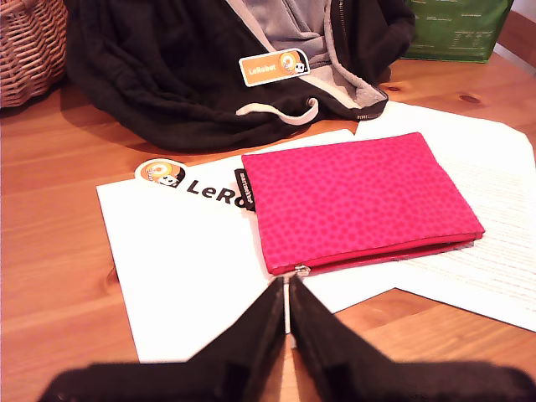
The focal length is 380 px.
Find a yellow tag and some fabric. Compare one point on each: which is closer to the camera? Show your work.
Yellow tag: pixel (263, 69), depth: about 49.0 cm
Fabric: pixel (369, 201), depth: about 34.3 cm
Depths: 34.3 < 49.0
Answer: fabric
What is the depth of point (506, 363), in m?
0.286
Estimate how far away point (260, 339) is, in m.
0.088
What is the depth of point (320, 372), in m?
0.077
